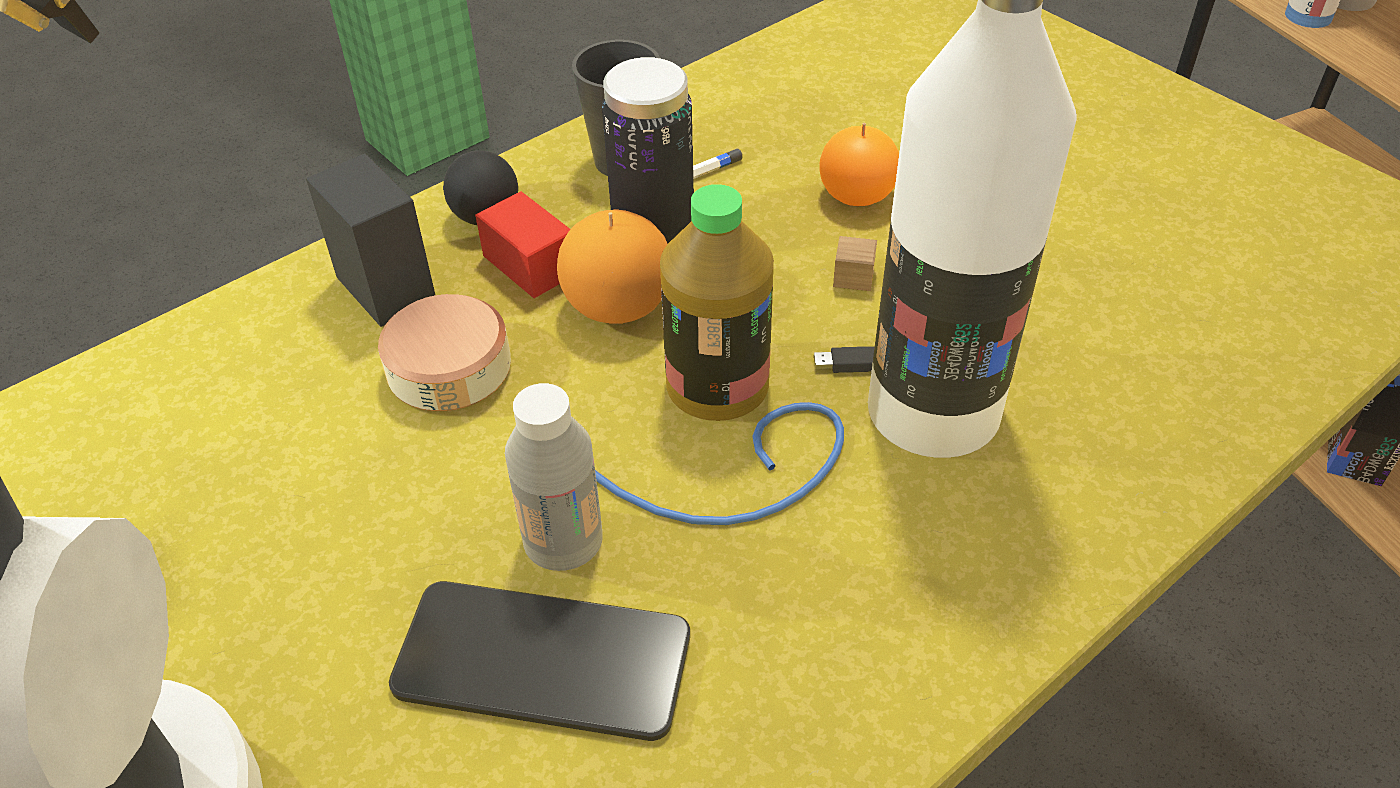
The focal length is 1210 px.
**depth from camera for the bottle at (717,310)
[centimetres]**
Along the camera's viewing axis, the bottle at (717,310) is 72.6 centimeters out.

**I'm trying to figure out if the ball at (478,183) or the spot at (893,225) is closer to the camera. Which?**
Comparing the ball at (478,183) with the spot at (893,225), the nearer to the camera is the spot at (893,225).

**Range to the jar at (649,142)? [centimetres]**
The depth of the jar at (649,142) is 82.2 centimeters.

**Roughly how far is the spot at (731,227) from the spot at (1333,663) in the actual scene? [centimetres]**
The actual distance between the spot at (731,227) and the spot at (1333,663) is close to 118.4 centimeters.

**What's the front-to-back distance from the spot at (197,757) to the block at (522,242), relative to the camera? [centimetres]**
The range offset of the block at (522,242) beyond the spot at (197,757) is 25.8 centimeters.

**Need depth of the spot at (731,227) from the camera. [centimetres]**
Along the camera's viewing axis, the spot at (731,227) is 70.8 centimeters out.

